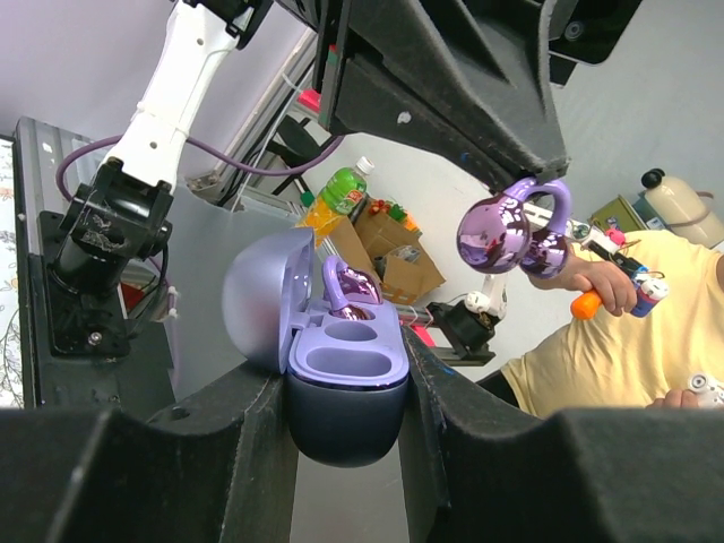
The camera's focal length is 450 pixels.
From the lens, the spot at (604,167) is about 218.1 cm away.
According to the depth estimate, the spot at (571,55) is 21.8 cm from the camera.
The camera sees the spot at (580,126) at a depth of 224.9 cm.
